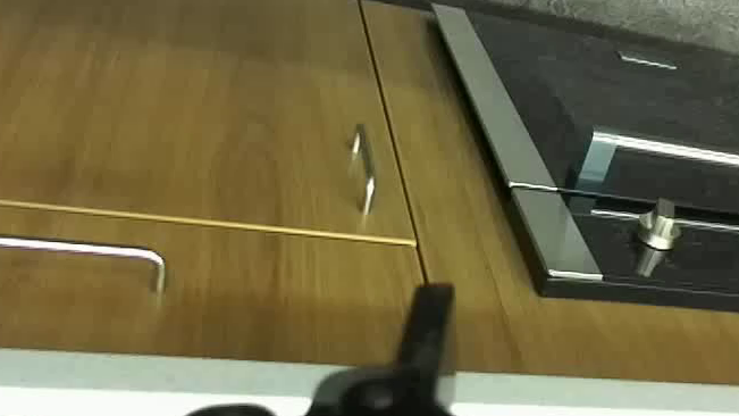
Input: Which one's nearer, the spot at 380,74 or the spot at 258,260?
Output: spot at 258,260
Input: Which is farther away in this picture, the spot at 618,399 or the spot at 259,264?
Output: spot at 259,264
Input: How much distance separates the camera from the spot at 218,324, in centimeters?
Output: 52.7
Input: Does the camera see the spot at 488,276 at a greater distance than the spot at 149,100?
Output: Nope.
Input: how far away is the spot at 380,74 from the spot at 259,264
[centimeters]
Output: 40.1
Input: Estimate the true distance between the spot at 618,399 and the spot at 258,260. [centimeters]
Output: 25.8
